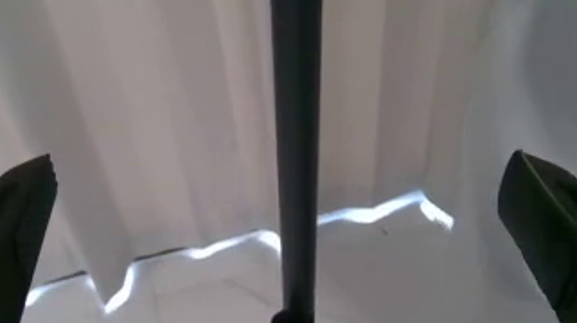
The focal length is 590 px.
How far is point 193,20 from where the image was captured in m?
0.962

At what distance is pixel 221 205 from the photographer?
1.260 metres

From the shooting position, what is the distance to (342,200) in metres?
1.359

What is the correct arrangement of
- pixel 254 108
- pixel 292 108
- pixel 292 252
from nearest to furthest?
1. pixel 292 108
2. pixel 292 252
3. pixel 254 108

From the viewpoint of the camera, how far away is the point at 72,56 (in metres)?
0.949

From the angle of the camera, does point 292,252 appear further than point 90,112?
No

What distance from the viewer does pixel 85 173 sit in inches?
42.00

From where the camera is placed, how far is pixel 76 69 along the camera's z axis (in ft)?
3.166

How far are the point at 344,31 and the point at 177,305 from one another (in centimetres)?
65.9

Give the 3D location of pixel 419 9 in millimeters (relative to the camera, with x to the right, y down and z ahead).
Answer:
(232, -271, 1084)

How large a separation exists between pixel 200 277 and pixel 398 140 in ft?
1.730

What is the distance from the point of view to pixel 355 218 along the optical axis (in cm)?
139.1

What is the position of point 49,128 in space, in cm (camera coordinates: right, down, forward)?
(-40.6, -5.6, 95.5)

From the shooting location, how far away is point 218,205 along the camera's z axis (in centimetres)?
125.6

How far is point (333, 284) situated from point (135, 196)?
461 millimetres

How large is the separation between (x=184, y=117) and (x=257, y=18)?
0.236 metres

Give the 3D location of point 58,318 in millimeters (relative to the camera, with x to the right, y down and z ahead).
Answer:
(-499, 342, 1203)

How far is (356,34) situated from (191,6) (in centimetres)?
30.5

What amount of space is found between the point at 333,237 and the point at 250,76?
1.569ft

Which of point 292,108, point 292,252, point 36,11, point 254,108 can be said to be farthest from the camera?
point 254,108

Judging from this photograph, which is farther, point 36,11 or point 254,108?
point 254,108

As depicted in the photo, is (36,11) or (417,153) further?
(417,153)

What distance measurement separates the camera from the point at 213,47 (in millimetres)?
1007
